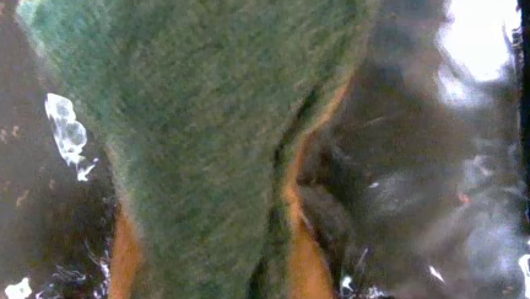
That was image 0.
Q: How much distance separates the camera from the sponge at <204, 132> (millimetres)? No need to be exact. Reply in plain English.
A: Seen from the camera, the sponge at <204, 132> lies at a depth of 83 millimetres.
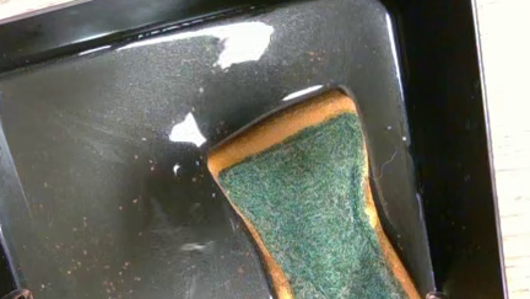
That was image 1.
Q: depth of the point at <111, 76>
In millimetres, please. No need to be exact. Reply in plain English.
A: The camera is separated from the point at <111, 76> by 150 millimetres.
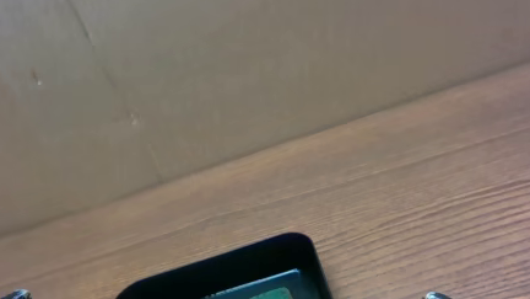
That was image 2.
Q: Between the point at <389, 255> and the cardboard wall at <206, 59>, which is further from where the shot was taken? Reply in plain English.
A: Of the cardboard wall at <206, 59> and the point at <389, 255>, the more remote from the camera is the cardboard wall at <206, 59>.
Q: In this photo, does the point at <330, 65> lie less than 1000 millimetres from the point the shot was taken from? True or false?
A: true
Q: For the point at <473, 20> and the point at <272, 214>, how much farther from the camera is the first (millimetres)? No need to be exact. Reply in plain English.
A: The range offset of the point at <473, 20> beyond the point at <272, 214> is 121 millimetres.
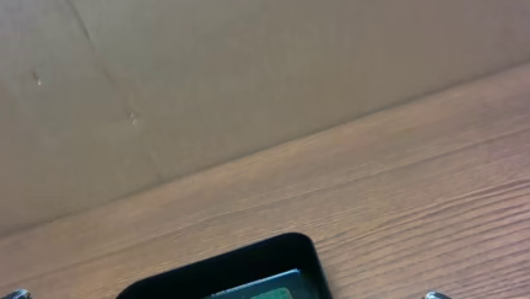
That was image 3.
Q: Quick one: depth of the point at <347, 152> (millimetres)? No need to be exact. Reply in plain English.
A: Relative to the camera, the point at <347, 152> sits at a depth of 543 millimetres.
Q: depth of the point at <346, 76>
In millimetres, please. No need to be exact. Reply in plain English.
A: In this image, the depth of the point at <346, 76> is roughly 603 millimetres.
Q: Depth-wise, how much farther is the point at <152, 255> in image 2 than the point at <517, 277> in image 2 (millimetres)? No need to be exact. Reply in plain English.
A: Compared with the point at <517, 277> in image 2, the point at <152, 255> in image 2 is farther from the lens by 174 millimetres.
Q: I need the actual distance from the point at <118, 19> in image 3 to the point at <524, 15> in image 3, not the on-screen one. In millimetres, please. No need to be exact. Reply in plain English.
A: The straight-line distance between the point at <118, 19> in image 3 and the point at <524, 15> in image 3 is 559 millimetres.
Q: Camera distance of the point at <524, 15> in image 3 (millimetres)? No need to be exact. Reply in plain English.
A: From where the picture was taken, the point at <524, 15> in image 3 is about 590 millimetres away.
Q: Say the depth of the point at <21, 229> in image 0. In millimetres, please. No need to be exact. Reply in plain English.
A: Along the camera's viewing axis, the point at <21, 229> in image 0 is 86 millimetres out.
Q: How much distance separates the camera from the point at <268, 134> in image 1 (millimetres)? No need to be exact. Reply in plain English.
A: The estimated depth of the point at <268, 134> in image 1 from the camera is 138 millimetres.
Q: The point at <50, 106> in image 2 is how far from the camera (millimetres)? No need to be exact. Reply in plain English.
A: The range from the camera to the point at <50, 106> in image 2 is 578 millimetres.
